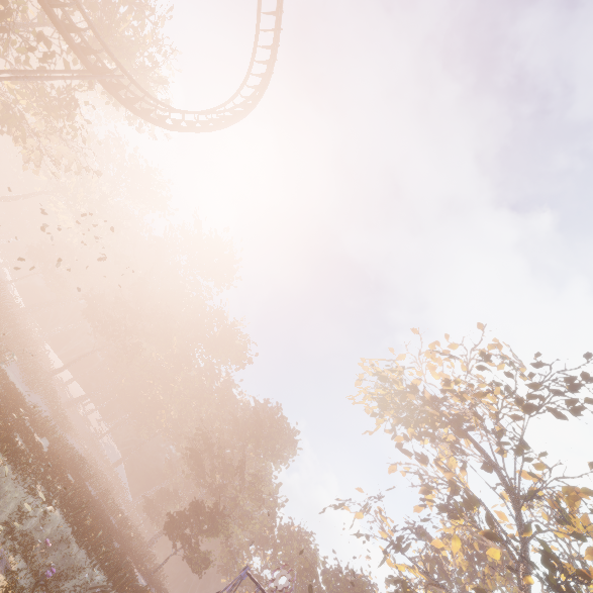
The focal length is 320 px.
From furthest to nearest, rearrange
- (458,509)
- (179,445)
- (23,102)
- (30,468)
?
(179,445), (23,102), (458,509), (30,468)

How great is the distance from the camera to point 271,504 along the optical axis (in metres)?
50.6

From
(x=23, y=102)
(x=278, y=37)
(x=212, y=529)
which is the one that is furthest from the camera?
(x=212, y=529)

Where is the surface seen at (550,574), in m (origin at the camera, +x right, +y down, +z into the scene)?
(11.12, 12.19, 13.56)

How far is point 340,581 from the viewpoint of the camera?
40667 mm

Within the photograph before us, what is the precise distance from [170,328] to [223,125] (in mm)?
42461

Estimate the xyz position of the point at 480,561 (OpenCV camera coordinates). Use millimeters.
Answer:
(21402, 30831, 36282)

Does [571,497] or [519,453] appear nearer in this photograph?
[571,497]

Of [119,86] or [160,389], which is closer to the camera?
[119,86]

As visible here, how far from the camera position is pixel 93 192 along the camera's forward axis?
48047 millimetres

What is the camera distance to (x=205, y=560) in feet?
108

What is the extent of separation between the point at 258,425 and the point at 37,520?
4151 cm

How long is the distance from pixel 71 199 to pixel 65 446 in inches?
1379

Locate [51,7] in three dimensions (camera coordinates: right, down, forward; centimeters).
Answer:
(-1004, -1182, 1384)

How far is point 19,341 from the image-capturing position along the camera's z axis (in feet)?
139

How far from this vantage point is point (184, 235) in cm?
7064

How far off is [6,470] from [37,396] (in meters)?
37.9

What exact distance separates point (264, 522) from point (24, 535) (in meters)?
48.0

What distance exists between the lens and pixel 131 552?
3284 cm

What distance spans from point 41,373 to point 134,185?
108 feet

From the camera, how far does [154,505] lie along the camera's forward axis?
51684 mm

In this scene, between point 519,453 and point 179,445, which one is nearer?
point 519,453

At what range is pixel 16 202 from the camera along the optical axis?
6719 centimetres
